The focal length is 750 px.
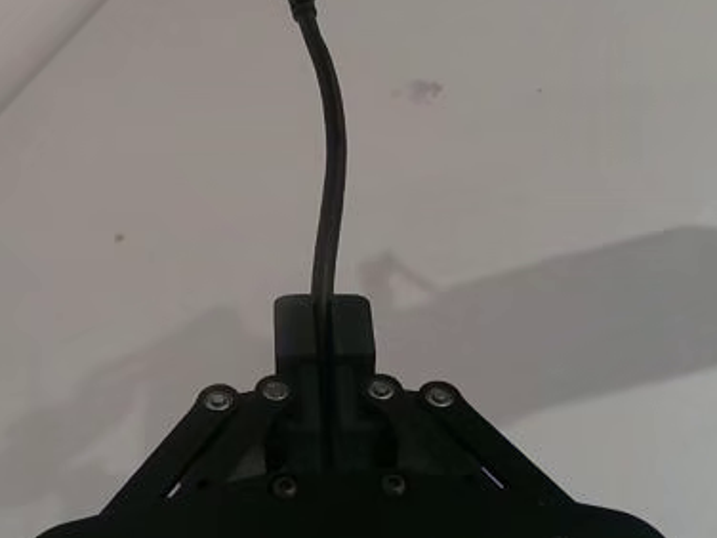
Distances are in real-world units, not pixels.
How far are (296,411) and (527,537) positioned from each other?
0.180ft

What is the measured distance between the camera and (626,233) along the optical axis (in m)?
0.348

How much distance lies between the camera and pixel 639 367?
0.305 metres

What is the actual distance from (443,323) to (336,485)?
22.3 cm

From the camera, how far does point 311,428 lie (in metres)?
0.148

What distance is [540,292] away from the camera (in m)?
0.337

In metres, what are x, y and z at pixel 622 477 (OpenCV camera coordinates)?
(0.095, 0.075, 0.278)

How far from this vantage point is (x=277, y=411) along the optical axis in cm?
14.6

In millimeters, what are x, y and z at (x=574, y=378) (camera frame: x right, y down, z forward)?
(86, 44, 308)

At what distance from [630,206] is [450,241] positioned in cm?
8.3

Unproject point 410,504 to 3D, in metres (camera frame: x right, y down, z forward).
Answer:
(0.008, 0.036, 0.114)

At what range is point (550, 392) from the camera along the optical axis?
1.004 ft

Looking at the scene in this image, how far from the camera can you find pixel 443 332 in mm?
332

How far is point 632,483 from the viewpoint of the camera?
0.277m

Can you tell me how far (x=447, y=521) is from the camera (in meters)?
0.112
